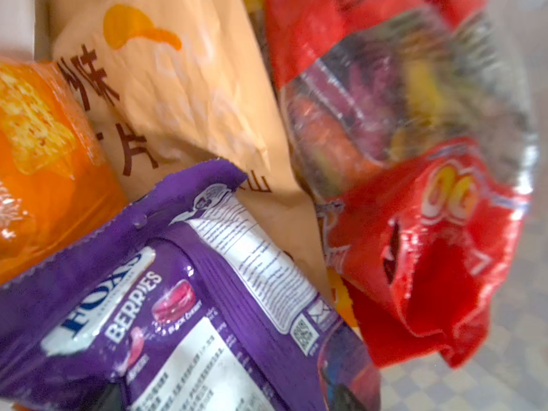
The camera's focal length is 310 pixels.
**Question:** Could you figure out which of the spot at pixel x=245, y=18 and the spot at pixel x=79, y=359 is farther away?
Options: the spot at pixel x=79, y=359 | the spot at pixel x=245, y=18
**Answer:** the spot at pixel x=245, y=18

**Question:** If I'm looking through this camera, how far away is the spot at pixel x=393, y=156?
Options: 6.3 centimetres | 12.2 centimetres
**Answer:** 12.2 centimetres

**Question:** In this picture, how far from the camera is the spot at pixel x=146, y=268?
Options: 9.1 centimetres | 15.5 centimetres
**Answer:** 9.1 centimetres

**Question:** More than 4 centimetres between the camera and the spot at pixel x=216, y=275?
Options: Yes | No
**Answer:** Yes

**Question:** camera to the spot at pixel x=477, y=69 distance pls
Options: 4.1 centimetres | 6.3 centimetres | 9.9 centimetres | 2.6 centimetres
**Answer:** 9.9 centimetres

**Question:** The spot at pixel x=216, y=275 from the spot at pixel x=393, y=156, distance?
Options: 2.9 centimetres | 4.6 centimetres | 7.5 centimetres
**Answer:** 7.5 centimetres

